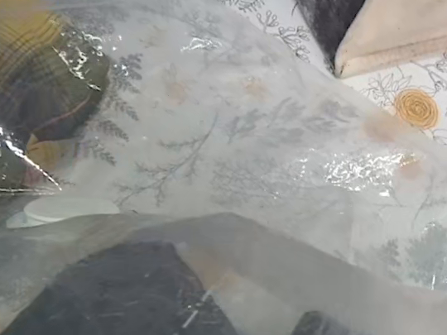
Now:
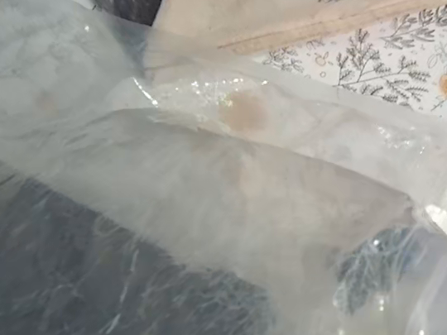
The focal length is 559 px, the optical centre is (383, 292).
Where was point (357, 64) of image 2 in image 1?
out of view
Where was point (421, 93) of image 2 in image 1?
out of view
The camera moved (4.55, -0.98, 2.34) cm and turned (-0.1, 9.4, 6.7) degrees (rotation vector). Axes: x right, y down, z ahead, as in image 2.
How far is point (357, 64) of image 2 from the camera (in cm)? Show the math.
Same point in image 1: out of view, so can't triangulate
Depth by eye: about 51.9 cm
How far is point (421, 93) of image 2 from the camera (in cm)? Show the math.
Same point in image 1: out of view, so can't triangulate
Depth by eye: about 54.0 cm
